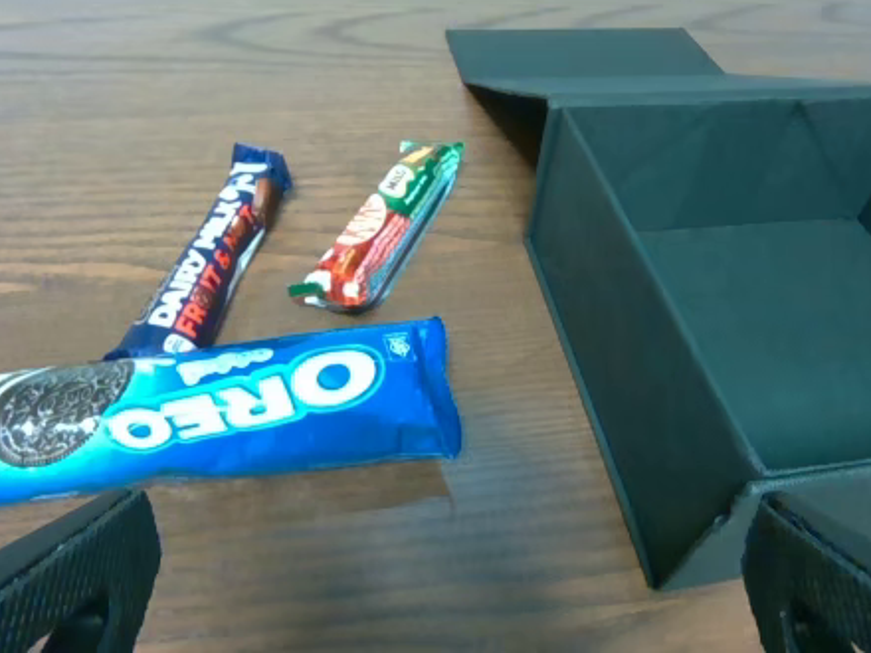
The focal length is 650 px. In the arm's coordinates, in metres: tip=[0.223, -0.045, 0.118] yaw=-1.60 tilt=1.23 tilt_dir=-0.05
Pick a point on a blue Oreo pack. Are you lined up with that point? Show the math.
Blue Oreo pack: at (329, 398)
Spot straight below the gripper: below the image
Gap right in the image ~ -0.033 m
Gap up in the image ~ 0.086 m
Image right, in the arm's axes = (cos(yaw), sin(yaw)) = (cos(-1.60), sin(-1.60)) = (-0.029, -1.000)
Image up, in the arm's axes = (-sin(yaw), cos(yaw)) = (1.000, -0.029)
Move = gap right * image right + gap up * image up = -0.033 * (-0.029, -1.000) + 0.086 * (1.000, -0.029) = (0.087, 0.031) m
Target = tip + move = (0.223, -0.045) + (0.087, 0.031) = (0.310, -0.014) m
Length of the move = sqrt(0.087**2 + 0.031**2) = 0.092 m
Lined up (within 0.02 m)? 0.092 >= 0.02, so no
